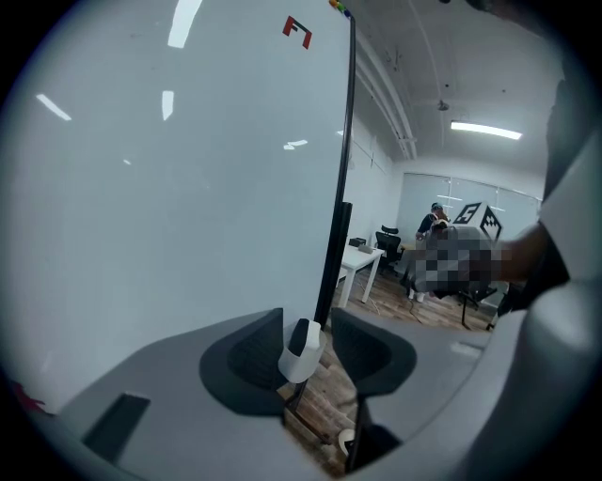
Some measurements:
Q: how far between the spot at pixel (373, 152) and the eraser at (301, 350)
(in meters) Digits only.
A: 2.869
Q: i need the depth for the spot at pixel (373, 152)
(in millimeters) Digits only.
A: 2115
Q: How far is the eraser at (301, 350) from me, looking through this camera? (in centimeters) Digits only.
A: 17.7
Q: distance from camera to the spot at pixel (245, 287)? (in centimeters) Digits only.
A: 15.2
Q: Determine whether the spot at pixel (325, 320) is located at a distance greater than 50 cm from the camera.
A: No
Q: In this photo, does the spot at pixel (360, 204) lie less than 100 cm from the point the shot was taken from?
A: No
